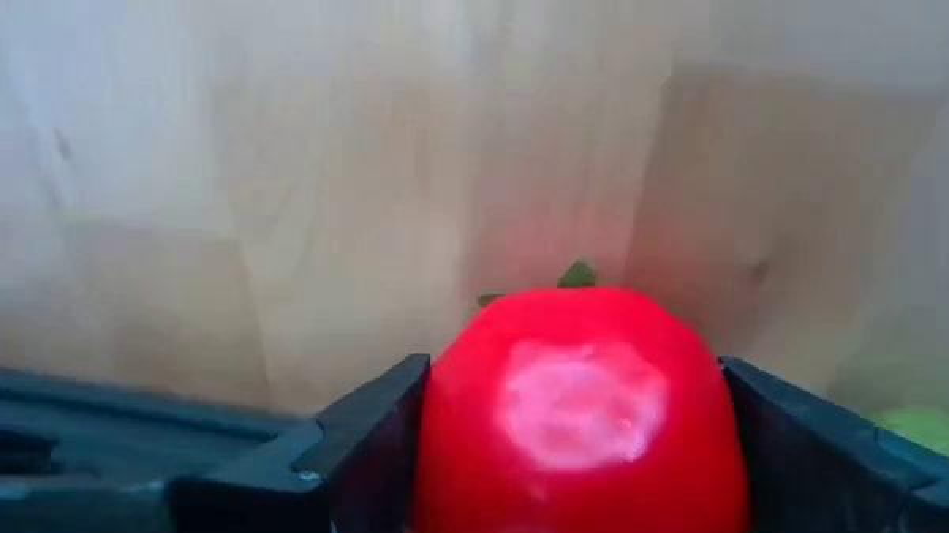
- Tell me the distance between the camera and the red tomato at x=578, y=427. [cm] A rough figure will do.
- 8 centimetres.
